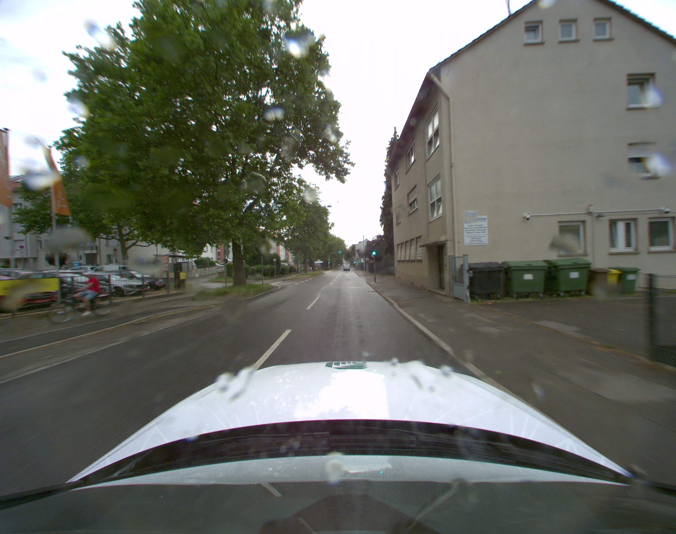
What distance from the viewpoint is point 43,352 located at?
5.19 meters

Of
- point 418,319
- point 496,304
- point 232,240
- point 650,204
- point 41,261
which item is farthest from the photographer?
point 41,261

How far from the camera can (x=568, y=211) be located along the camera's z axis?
10.5 m

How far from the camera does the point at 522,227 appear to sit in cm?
1063

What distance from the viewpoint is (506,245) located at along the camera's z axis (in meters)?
10.6

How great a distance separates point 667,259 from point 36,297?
26.3 metres

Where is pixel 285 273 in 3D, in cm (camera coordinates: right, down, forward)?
(-1092, 153, 4822)

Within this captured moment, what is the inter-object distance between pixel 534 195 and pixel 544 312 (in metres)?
5.96

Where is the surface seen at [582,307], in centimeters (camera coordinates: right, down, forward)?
(703, 121, 743)

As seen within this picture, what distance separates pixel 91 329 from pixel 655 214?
2051cm

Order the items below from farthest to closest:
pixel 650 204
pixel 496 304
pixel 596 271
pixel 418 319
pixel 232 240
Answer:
pixel 232 240 > pixel 650 204 > pixel 596 271 > pixel 496 304 > pixel 418 319

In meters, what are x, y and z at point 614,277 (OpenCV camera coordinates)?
(10.51, 0.47, 9.79)

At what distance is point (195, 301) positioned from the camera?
12421 millimetres

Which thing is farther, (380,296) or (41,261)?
(41,261)

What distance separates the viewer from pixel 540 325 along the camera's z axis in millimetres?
5921

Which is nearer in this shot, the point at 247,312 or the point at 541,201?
the point at 247,312

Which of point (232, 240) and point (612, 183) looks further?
point (232, 240)

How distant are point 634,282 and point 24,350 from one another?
64.4ft

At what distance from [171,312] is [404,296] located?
953 cm

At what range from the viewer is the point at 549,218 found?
10554mm

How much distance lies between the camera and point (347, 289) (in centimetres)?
1668

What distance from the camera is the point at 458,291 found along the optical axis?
32.5 ft

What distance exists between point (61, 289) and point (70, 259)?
4040 cm
